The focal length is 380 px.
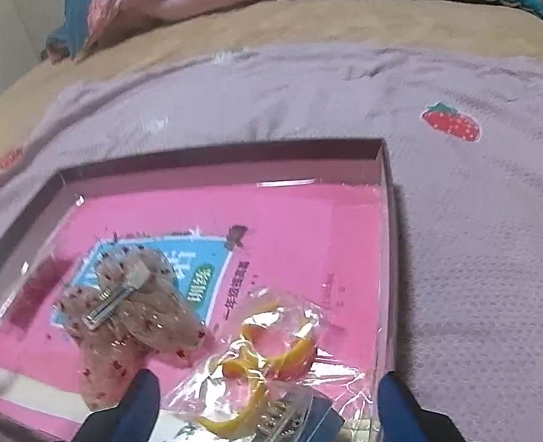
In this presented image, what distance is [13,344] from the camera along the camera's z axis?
0.22 m

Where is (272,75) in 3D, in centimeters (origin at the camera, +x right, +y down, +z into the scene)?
(0.2, -19.0, 46.6)

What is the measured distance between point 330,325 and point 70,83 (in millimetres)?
984

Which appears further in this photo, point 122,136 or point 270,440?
point 122,136

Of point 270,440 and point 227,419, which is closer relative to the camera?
point 270,440

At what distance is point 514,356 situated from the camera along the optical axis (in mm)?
152

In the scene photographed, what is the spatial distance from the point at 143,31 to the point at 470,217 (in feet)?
4.10

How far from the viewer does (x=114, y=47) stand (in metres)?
1.09

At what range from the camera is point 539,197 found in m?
0.23

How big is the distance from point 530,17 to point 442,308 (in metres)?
0.97

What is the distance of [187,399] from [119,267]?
89 millimetres

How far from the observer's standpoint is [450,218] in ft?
0.75

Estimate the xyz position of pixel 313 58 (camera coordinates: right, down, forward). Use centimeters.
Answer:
(5.7, -22.7, 49.2)

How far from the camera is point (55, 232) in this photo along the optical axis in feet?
1.04

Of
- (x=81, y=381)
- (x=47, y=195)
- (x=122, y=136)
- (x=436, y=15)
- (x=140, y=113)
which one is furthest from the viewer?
(x=436, y=15)

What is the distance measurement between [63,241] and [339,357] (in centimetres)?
25.9

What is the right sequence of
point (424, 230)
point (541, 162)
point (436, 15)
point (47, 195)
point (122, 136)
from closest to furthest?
point (424, 230)
point (541, 162)
point (47, 195)
point (122, 136)
point (436, 15)

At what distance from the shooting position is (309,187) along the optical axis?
0.928 feet

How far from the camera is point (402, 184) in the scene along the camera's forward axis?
0.864 feet

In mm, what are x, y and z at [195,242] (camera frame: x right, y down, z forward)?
(-52, 14, 258)

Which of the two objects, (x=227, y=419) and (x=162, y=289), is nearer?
(x=227, y=419)

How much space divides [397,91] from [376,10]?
52.2 centimetres

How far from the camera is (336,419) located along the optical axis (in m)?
0.14
